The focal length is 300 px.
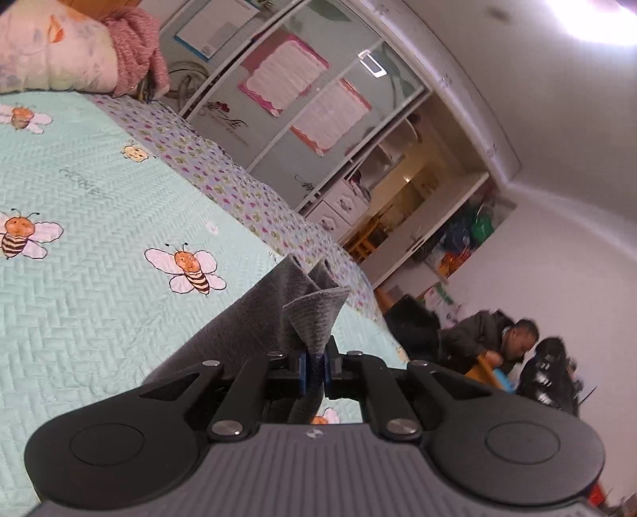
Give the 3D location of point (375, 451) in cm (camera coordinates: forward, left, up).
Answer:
(5.3, -1.3, -3.9)

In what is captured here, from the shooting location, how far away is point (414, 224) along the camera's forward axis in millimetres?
3055

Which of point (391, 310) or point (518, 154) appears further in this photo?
point (518, 154)

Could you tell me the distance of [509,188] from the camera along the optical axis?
2.509 m

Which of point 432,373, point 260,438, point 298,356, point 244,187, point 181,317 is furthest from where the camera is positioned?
point 244,187

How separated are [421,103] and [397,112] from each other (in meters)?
0.252

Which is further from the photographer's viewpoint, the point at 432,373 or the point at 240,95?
the point at 240,95

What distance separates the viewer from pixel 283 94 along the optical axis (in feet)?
6.716

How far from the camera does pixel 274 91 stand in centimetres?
202.5

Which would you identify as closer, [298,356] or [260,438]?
[260,438]

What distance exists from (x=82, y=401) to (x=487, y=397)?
12.77 inches

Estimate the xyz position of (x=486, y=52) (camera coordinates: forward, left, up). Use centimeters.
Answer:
(155.6, -136.7, 171.0)

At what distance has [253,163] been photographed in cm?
226.6

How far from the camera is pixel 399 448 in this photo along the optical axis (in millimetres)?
53

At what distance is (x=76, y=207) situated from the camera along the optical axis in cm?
37.4

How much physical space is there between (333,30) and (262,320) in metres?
2.576

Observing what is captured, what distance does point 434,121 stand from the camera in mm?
2432

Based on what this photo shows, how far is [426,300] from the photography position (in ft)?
7.719

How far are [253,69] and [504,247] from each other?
2.570 m

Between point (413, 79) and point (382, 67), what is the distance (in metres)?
0.307

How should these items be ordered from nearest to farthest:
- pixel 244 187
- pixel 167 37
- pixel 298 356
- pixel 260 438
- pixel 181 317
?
pixel 260 438, pixel 298 356, pixel 181 317, pixel 244 187, pixel 167 37

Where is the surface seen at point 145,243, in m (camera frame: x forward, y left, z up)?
(0.474, 0.304, 0.045)

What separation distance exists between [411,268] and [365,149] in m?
1.333
